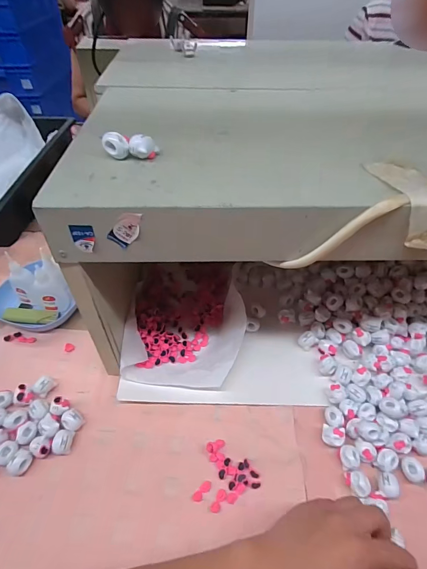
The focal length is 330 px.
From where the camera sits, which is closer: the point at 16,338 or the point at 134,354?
the point at 134,354

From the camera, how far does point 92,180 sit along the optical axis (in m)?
0.29

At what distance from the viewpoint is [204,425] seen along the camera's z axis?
0.42 metres

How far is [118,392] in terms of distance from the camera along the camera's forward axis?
43.3 cm

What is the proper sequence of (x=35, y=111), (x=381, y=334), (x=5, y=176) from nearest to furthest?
1. (x=381, y=334)
2. (x=5, y=176)
3. (x=35, y=111)

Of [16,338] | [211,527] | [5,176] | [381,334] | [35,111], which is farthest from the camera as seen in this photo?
[35,111]

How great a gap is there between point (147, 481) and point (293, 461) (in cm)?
16.9

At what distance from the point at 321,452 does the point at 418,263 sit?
0.30m

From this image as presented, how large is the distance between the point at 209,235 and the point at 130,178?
12.9 cm

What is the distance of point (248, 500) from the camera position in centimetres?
35.8

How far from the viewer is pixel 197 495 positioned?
36.2 centimetres

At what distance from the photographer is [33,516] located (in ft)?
1.16

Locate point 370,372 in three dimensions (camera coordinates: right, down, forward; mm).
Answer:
(209, 117, 438)

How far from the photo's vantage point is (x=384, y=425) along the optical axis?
40.1 centimetres

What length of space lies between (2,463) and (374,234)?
1.522 feet

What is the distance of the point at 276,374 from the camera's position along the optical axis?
52.3 cm

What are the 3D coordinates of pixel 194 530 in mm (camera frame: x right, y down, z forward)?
(-20, 256, 344)

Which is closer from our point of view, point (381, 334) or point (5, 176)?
point (381, 334)

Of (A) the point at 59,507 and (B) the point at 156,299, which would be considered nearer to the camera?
(A) the point at 59,507

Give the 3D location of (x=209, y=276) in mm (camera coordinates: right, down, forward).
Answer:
(-7, -14, 569)

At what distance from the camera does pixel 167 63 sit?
0.58 metres

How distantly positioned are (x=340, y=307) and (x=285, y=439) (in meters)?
0.20

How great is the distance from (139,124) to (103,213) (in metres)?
0.27
